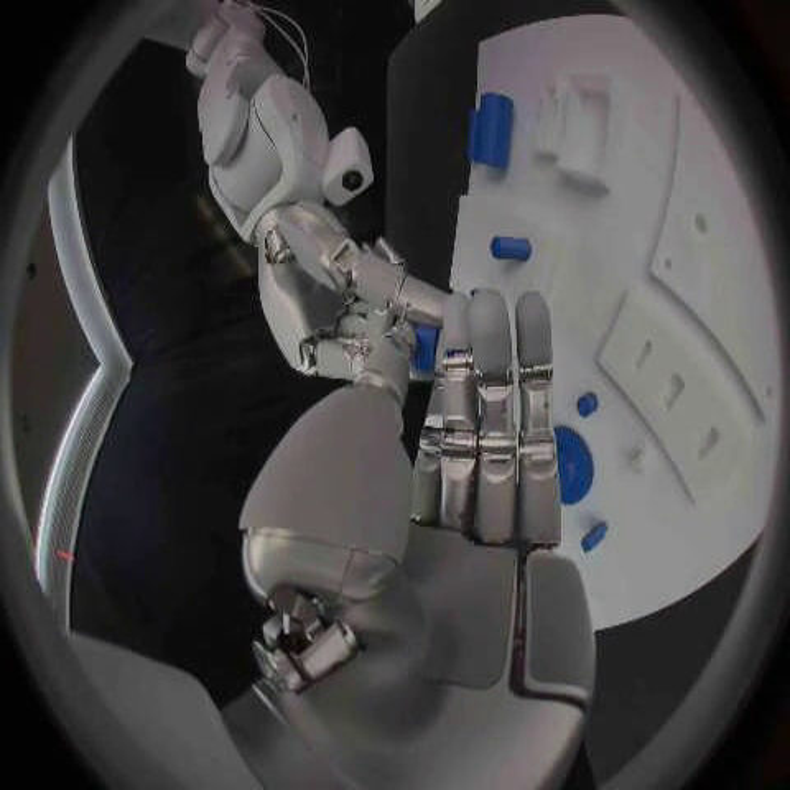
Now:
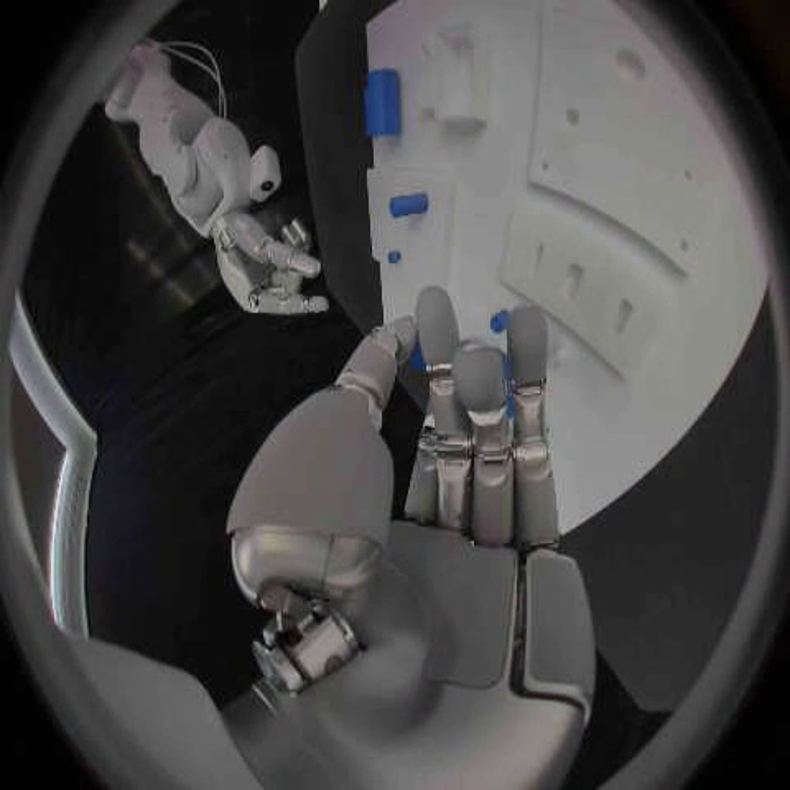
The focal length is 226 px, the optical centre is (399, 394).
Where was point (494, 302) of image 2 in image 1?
[586, 382]
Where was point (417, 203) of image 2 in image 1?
[519, 249]
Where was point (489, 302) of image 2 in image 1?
[581, 380]
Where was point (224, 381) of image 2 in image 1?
[269, 359]
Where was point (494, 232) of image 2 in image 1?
[599, 310]
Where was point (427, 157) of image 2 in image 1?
[535, 203]
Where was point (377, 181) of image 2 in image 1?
[471, 211]
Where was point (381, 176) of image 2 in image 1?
[476, 207]
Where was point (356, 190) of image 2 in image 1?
[441, 212]
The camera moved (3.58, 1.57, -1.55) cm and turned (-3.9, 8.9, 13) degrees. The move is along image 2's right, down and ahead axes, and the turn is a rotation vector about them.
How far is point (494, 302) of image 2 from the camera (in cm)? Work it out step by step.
Match in image 1: (586, 382)
Lens distortion: too large to triangulate
Depth by eye ≈ 18.7 cm
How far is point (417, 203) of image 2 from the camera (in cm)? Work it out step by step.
Match in image 1: (519, 249)
Lens distortion: too large to triangulate
Depth by eye ≈ 17.9 cm
